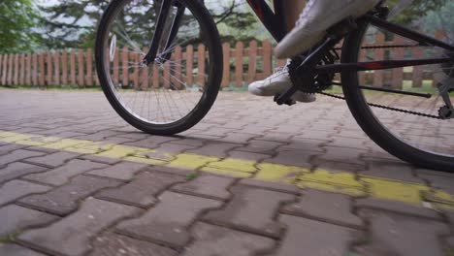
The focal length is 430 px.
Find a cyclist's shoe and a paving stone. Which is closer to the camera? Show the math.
Cyclist's shoe: pixel (278, 86), depth ≈ 165.0 cm
Paving stone: pixel (168, 219), depth ≈ 106.9 cm
Depths: 106.9 < 165.0
Closer: paving stone
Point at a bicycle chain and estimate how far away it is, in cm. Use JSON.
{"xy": [382, 105], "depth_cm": 155.4}
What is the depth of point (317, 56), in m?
1.484
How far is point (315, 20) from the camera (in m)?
1.353
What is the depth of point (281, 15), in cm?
162.6
